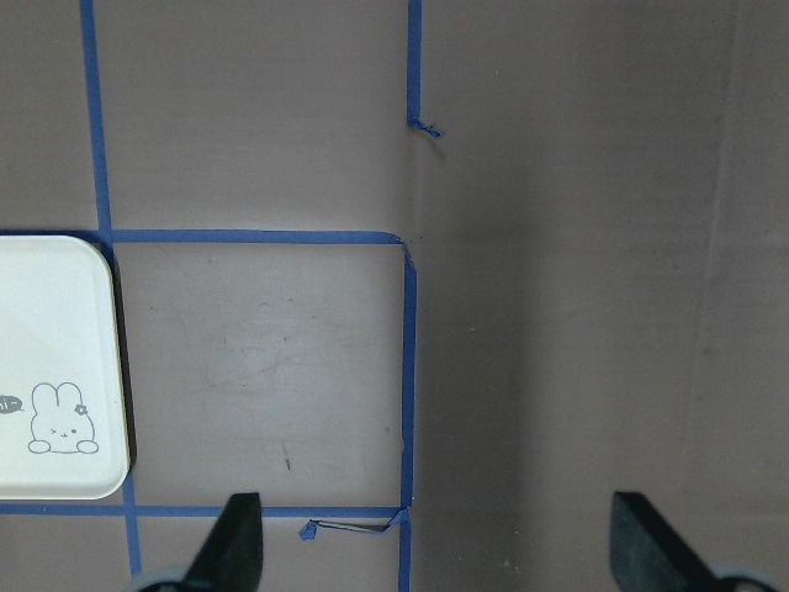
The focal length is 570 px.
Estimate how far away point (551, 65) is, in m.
0.426
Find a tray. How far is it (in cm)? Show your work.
Position in the image: (62, 371)
Edges: (68, 232), (68, 500)
Size in pixels = 500 - 232 = 268 px
Actual size ~ 23.3 cm
Depth = focal length * actual size / size in pixels = 570 * 23.3 / 268 = 49.6 cm
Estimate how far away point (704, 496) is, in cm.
49.8
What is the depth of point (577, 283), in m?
0.459
